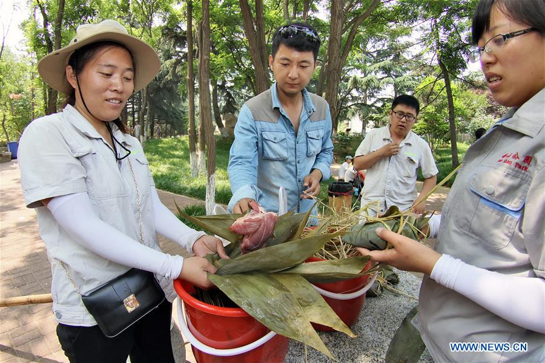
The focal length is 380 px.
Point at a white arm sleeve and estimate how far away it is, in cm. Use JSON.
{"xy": [109, 237], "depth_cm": 87.0}
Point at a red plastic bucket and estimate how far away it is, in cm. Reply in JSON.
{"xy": [344, 305], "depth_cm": 98.8}
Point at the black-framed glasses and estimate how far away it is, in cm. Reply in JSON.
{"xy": [495, 43], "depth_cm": 73.9}
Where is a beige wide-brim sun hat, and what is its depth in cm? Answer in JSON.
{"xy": [95, 35], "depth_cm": 93.7}
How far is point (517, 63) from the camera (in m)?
0.726
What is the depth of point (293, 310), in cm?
73.9
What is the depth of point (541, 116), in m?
0.713
